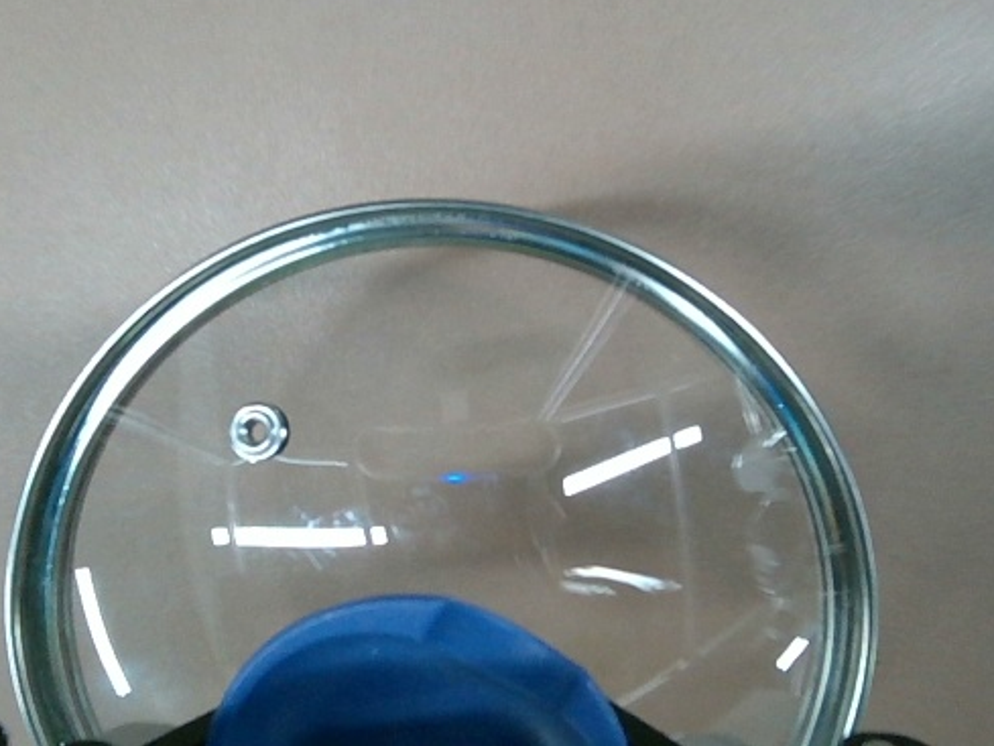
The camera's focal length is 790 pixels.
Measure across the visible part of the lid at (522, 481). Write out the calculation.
Real size: about 17.4 cm
Endpoints: (34, 467), (855, 491)
Size in pixels = sqrt((855 - 34)^2 + (491 - 467)^2) = 821 px
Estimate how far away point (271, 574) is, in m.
0.25
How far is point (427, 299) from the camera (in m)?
0.23
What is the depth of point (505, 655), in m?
0.11
